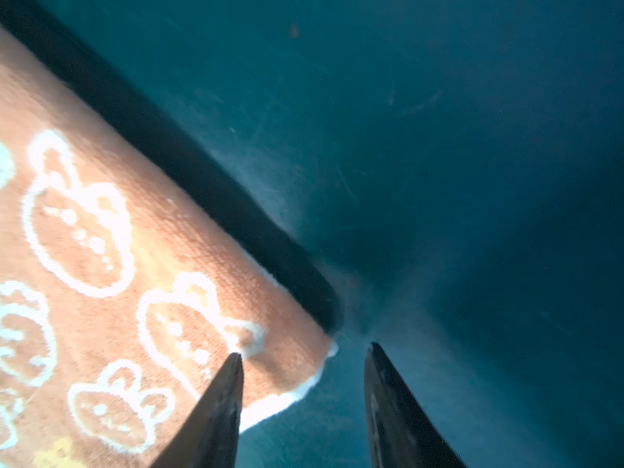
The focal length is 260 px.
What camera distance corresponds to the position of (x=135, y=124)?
0.277 feet

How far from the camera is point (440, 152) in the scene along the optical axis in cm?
7.9

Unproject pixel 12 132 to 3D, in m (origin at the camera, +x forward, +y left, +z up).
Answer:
(0.078, 0.100, 0.032)

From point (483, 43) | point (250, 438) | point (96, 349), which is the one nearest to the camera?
point (483, 43)

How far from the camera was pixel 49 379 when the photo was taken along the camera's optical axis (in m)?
0.127

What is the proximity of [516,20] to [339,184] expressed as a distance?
0.057 metres

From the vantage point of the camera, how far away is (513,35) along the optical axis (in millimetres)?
67

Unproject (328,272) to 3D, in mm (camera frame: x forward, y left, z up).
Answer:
(98, -5, -13)

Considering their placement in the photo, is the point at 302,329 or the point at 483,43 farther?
the point at 302,329

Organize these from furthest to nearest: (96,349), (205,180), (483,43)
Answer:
(96,349) > (205,180) > (483,43)

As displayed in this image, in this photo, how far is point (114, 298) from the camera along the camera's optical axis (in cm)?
10.5

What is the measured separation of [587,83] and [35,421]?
0.878 ft

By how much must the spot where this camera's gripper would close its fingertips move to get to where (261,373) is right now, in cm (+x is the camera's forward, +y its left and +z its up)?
(0.9, 1.2, -0.6)

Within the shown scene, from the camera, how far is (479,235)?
8.7cm

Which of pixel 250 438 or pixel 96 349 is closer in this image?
pixel 96 349

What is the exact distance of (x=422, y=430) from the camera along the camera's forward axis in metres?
0.067

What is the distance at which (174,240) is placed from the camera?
3.54 inches

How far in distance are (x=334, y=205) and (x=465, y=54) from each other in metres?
0.052

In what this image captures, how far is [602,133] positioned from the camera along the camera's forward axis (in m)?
0.074

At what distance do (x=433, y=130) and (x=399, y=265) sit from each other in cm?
4.2

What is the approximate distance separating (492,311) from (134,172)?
13.0cm

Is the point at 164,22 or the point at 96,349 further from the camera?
the point at 96,349

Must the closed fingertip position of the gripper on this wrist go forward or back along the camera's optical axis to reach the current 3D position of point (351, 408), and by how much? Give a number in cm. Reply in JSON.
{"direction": "forward", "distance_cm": 2.5}

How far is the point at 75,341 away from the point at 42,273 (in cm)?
3.4

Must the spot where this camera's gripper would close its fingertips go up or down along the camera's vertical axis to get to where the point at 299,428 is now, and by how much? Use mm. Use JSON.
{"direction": "down", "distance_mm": 41}

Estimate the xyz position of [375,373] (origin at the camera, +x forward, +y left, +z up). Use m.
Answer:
(0.087, -0.019, -0.041)

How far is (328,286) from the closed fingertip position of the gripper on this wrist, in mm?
31
